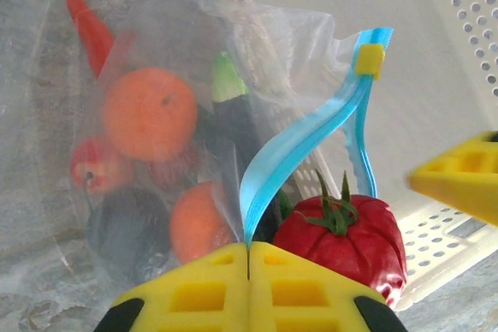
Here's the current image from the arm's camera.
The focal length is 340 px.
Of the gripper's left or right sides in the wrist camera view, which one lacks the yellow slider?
Left

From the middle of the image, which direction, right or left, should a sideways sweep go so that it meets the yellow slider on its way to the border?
Right

